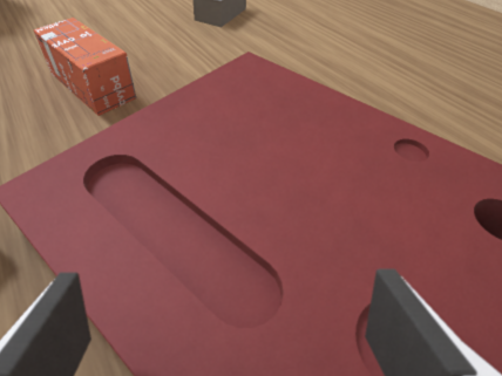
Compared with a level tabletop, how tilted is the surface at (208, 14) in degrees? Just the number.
90
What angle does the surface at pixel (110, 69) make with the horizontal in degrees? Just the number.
90
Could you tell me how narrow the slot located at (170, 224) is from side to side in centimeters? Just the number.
3.1
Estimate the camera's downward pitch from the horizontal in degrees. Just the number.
49
